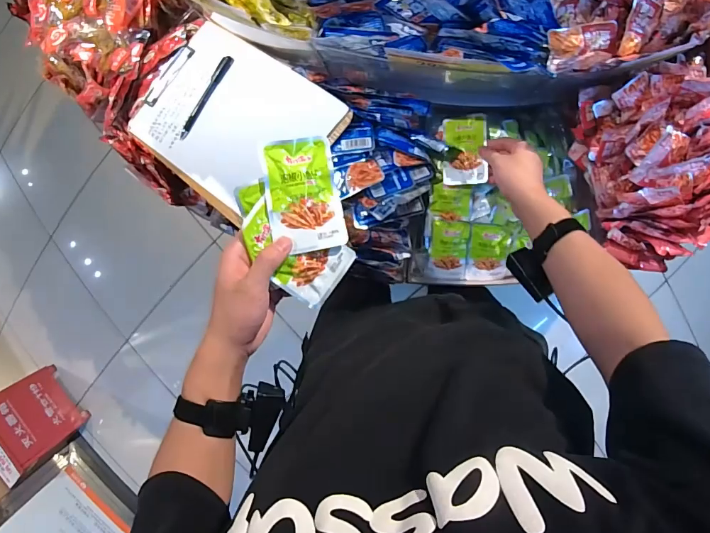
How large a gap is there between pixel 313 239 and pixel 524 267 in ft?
0.86

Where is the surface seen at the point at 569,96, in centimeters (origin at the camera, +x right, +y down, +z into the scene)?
(33.1, -27.1, 58.7)

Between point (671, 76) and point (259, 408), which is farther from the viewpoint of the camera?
point (671, 76)

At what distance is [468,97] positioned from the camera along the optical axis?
604 mm

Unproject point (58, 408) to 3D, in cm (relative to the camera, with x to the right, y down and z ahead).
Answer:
(-129.3, 58.5, 150.0)

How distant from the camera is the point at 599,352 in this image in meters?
0.37

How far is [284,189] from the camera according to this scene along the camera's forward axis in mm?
391

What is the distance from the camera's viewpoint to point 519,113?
0.64 metres

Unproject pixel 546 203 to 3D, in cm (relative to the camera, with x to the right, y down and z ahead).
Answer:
(21.9, -7.5, 46.7)

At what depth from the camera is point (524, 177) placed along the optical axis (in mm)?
500

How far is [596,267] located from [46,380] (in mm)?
2051

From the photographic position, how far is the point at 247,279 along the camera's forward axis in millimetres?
375

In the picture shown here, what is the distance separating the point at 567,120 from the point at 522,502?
1.998 feet

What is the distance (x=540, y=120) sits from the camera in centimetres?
63.4

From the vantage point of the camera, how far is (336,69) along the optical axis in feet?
1.98

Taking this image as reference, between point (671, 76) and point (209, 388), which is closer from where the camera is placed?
point (209, 388)

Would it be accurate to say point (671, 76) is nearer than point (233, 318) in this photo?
No

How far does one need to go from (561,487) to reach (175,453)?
0.33 meters

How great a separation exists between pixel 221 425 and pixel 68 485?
5.585 feet

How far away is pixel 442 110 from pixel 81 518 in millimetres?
1975

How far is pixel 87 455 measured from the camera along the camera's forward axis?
1.67 meters
